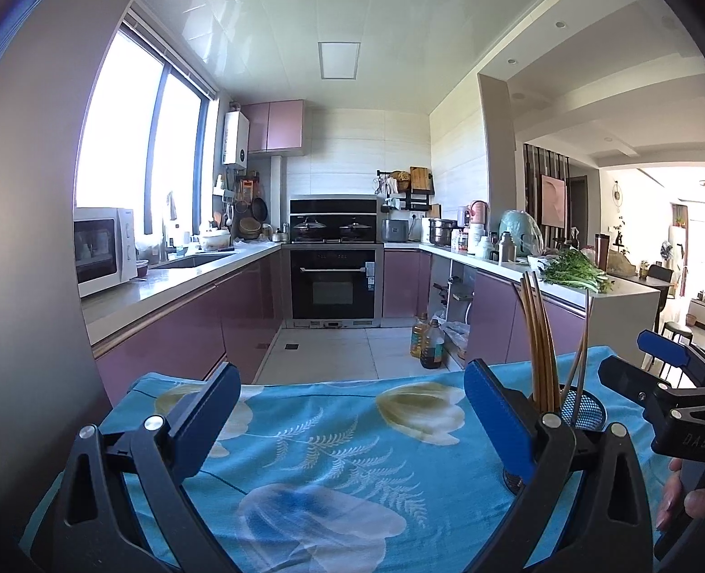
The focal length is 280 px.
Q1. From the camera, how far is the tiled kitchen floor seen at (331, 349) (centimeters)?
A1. 214.6 cm.

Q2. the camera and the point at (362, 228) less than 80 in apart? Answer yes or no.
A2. No.

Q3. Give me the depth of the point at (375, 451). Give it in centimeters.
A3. 27.5 cm.

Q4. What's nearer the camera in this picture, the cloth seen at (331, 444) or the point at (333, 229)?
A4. The cloth seen at (331, 444).

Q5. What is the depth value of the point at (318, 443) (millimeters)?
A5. 280 mm.

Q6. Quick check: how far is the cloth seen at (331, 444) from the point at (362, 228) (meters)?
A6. 2.388 m.

